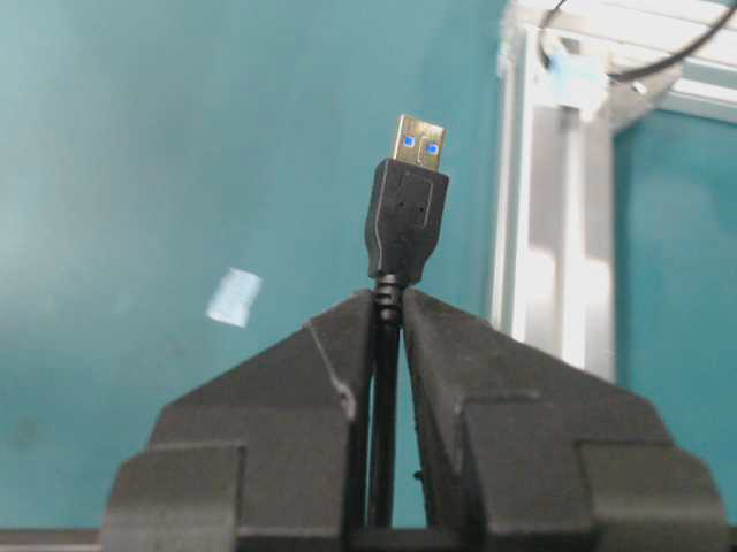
Distance of the spot at [569, 432] from the lens? Roughly is fine.
8 centimetres

please estimate depth for the spot at [683, 420]
Roughly is fine.
24 centimetres

Which object, the spot at [120, 432] or the spot at [729, 97], has more distance to the camera?
the spot at [729, 97]

What distance separates the spot at [714, 411] from the camera? Roughly is fine.
24 centimetres

From the camera, how far is the spot at [243, 219]? Roughly is fine.
24 centimetres

